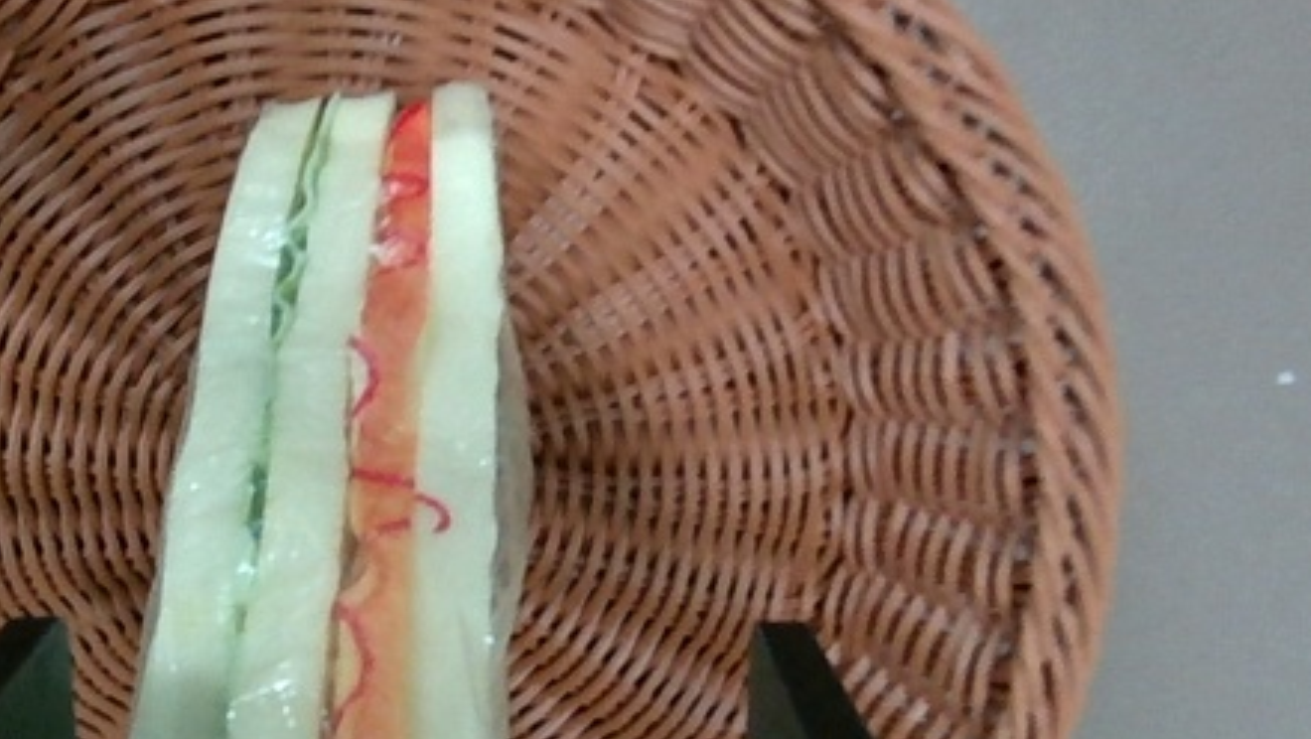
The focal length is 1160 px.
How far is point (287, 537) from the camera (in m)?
0.17
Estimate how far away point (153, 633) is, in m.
0.16
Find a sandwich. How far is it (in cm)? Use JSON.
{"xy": [341, 522], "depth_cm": 16.6}
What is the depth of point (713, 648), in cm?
25.9
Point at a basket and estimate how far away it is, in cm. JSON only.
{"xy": [797, 227], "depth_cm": 24.6}
